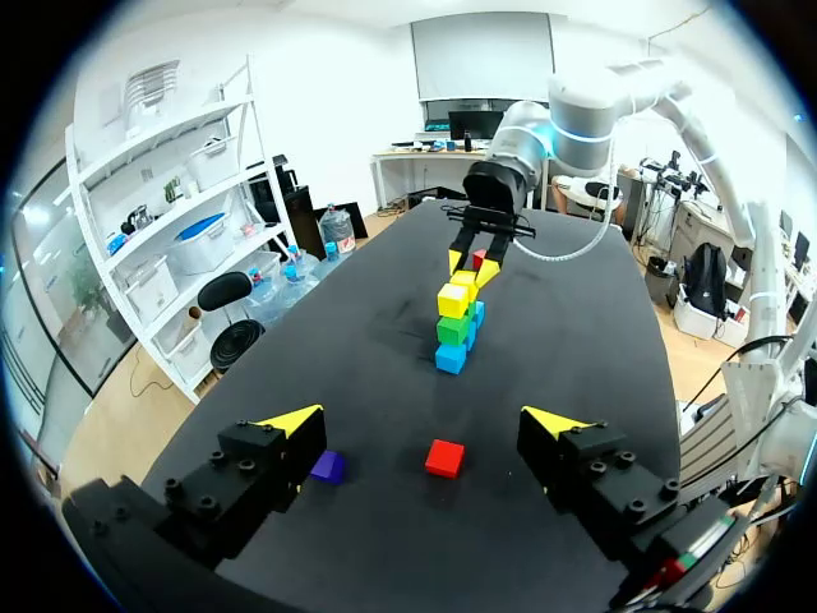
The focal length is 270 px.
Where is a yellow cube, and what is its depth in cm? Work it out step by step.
Location: (452, 299)
Endpoints: (453, 285), (453, 317)
Apparent size = 317 - 285 = 32 px
True size ~ 3.9 cm
Distance from the camera = focal length * true size / apparent size = 270 * 3.9 / 32 = 32.9 cm
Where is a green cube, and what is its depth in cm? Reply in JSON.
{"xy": [452, 331], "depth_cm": 32.4}
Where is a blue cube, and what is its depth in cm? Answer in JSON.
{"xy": [449, 358], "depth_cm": 32.6}
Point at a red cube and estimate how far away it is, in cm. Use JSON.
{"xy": [443, 460], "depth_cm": 22.8}
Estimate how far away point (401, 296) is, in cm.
48.2
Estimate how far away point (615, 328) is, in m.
0.362
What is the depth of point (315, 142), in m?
2.025
